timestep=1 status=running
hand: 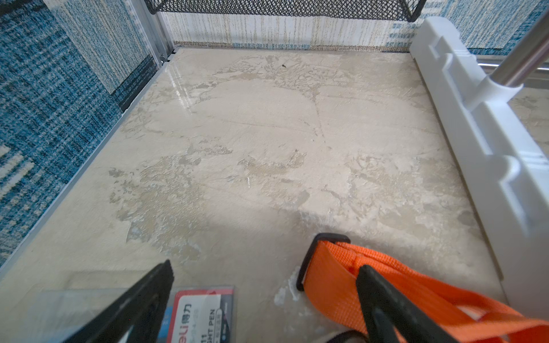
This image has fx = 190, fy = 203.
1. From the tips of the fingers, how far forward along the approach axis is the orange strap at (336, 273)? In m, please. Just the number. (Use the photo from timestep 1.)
0.009
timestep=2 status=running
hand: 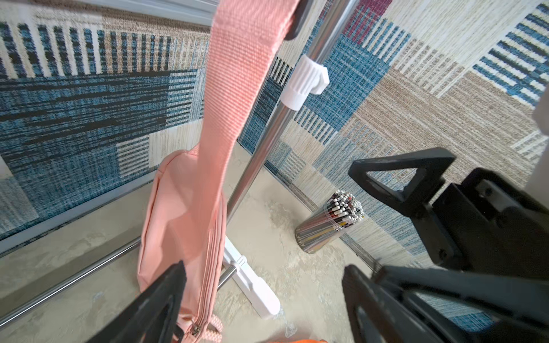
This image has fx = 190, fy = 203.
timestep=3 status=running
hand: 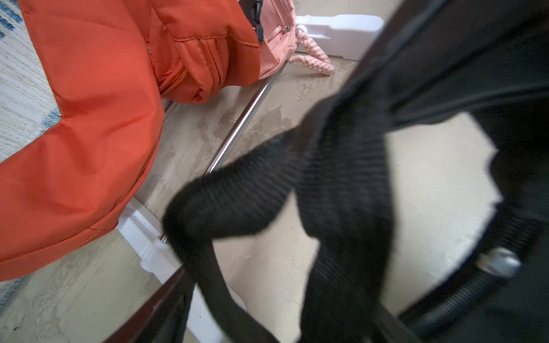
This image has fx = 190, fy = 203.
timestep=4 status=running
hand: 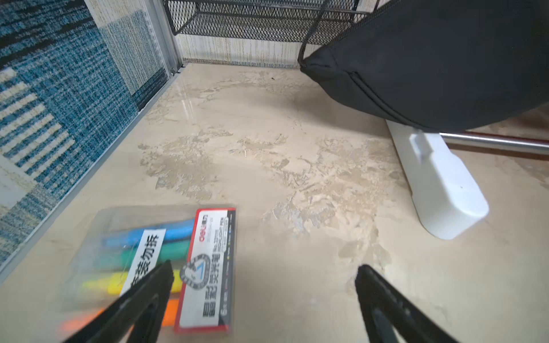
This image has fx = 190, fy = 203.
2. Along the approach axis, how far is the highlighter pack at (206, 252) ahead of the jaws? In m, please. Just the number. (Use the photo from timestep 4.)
0.053
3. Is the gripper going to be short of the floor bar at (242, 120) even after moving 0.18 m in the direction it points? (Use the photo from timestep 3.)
yes
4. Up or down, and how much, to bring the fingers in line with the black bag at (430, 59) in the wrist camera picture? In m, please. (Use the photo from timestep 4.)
0.091 up
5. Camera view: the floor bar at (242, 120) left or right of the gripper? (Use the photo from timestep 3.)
left
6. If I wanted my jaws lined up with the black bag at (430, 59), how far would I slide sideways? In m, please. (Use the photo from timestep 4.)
0.154 right
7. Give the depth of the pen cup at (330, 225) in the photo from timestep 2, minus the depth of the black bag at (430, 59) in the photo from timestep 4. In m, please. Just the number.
0.299
